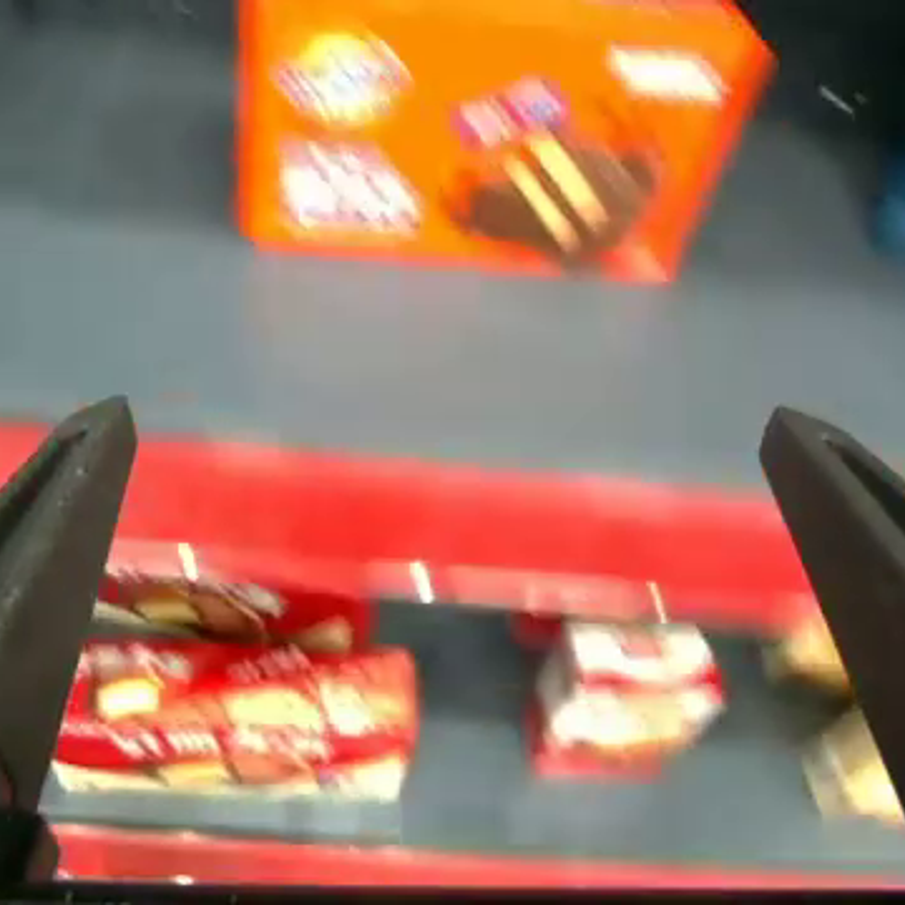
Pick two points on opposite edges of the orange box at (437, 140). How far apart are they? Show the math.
Physical span ≈ 18.1 cm
Edges: (240, 140), (732, 140)
Span in pixels = 732 - 240 = 492 px
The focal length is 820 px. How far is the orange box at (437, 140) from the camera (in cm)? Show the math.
Distance = focal length · physical span / span in pixels = 820 · 18.1 / 492 = 30.2 cm
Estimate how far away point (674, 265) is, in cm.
35.5
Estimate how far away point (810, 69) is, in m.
0.45
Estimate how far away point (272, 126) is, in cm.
28.4
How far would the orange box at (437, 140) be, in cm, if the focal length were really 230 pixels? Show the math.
Distance = focal length · physical span / span in pixels = 230 · 18.1 / 492 = 8.5 cm
